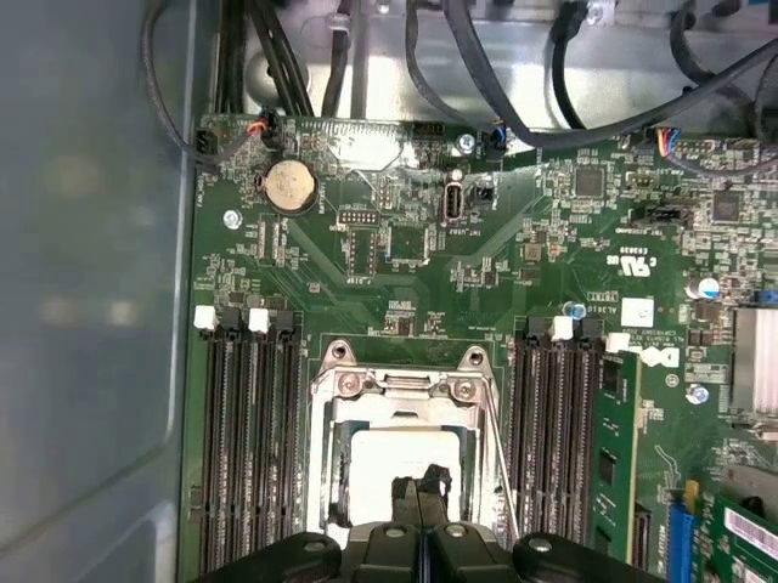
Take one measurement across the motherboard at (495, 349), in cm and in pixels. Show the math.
True span ≈ 23.1 cm
Edges: (189, 349), (765, 350)
Span in the image = √((765 − 189)² + (350 − 349)²) = 576 px
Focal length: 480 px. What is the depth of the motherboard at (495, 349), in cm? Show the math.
Distance from the camera = focal length × true span ÷ span in the image = 480 × 23.1 ÷ 576 = 19.2 cm
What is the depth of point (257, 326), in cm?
17.9
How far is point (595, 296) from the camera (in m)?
0.20
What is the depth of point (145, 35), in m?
0.16
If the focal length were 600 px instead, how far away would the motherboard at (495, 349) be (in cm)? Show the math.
Distance from the camera = focal length × true span ÷ span in the image = 600 × 23.1 ÷ 576 = 24.1 cm
